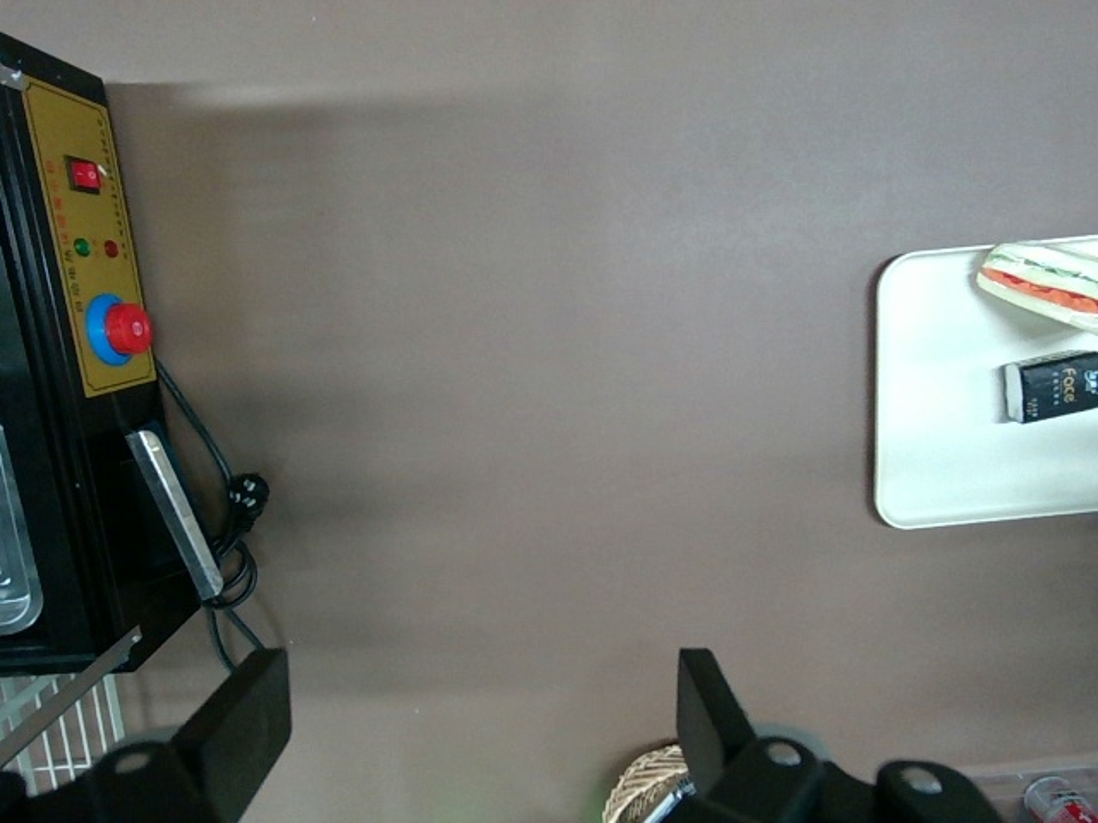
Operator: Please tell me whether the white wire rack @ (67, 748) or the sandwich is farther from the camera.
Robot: The white wire rack.
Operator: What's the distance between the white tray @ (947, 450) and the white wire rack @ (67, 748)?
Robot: 89.9cm.
